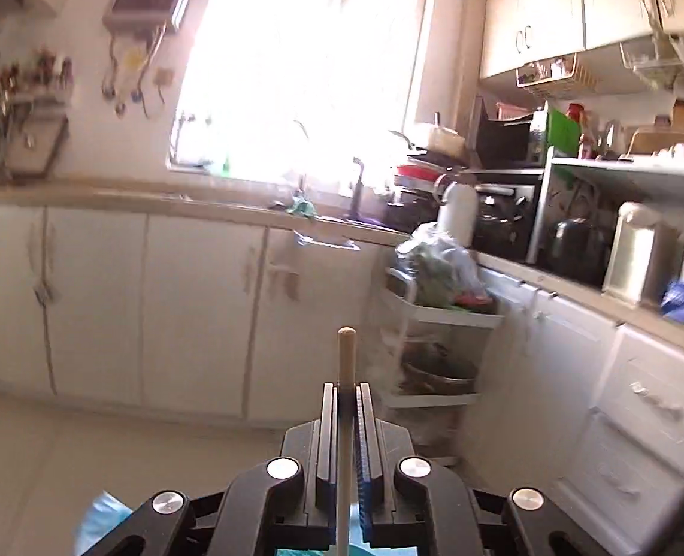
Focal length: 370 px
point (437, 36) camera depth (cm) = 158
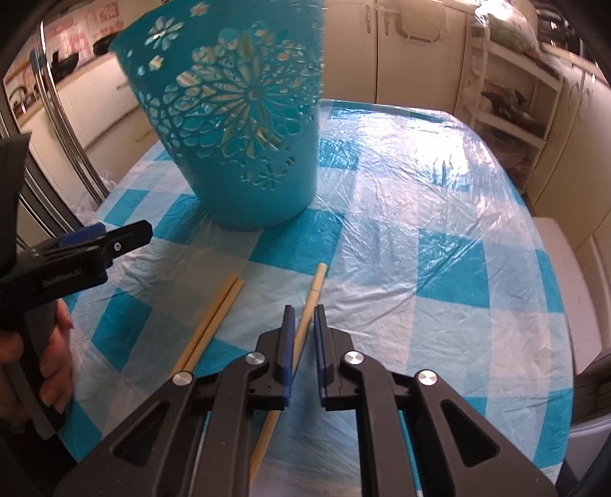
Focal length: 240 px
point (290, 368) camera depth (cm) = 8
